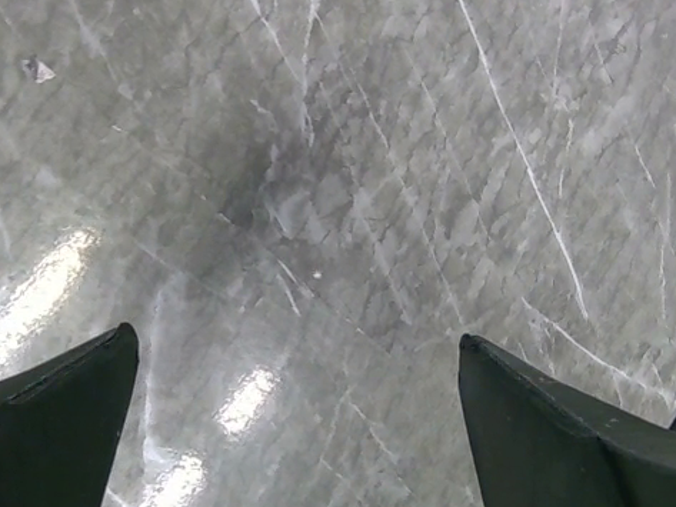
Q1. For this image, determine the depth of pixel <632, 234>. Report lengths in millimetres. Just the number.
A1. 355

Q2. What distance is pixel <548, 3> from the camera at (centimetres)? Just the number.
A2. 32.8

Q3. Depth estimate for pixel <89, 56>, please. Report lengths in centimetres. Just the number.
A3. 25.4

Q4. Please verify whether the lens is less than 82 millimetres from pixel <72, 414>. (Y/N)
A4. N

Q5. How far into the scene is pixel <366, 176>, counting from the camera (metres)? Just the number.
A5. 0.298

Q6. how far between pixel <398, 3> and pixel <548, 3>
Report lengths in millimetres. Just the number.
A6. 94

